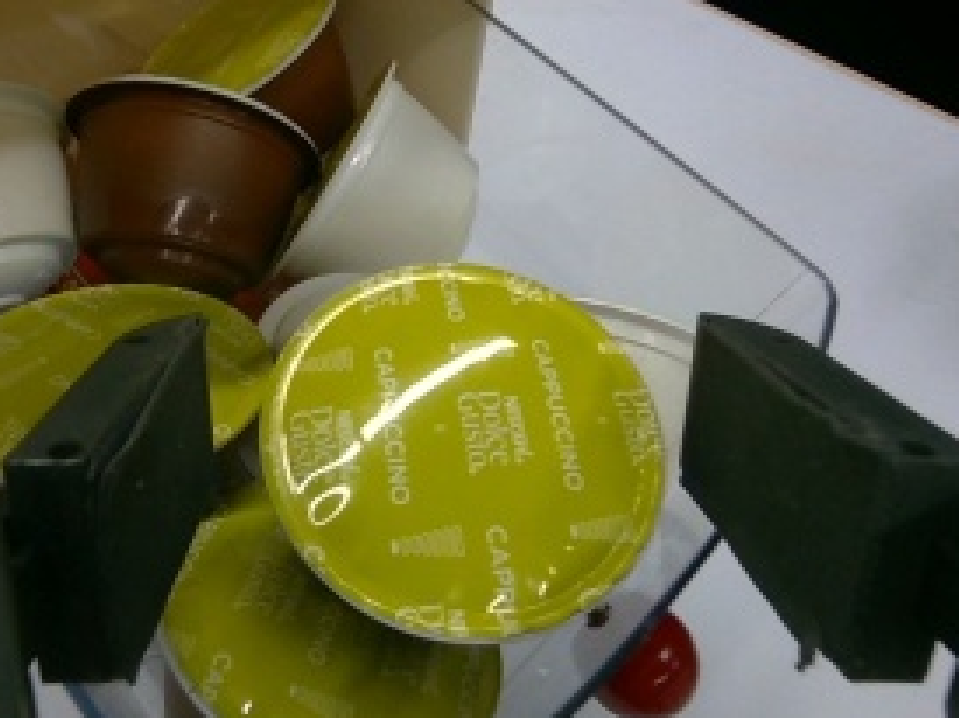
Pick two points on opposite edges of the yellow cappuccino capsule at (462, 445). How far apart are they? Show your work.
Real span ≈ 4.4 cm
Edge pixels: (462, 264), (462, 639)
Span in pixels = 639 − 264 = 375 px
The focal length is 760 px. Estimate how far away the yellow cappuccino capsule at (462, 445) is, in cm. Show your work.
Depth = focal length × real span / span in pixels = 760 × 4.4 / 375 = 8.9 cm
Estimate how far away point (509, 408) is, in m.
0.090
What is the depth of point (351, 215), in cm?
14.1
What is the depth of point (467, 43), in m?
0.161
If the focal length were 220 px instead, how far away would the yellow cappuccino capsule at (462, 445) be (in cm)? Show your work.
Depth = focal length × real span / span in pixels = 220 × 4.4 / 375 = 2.6 cm
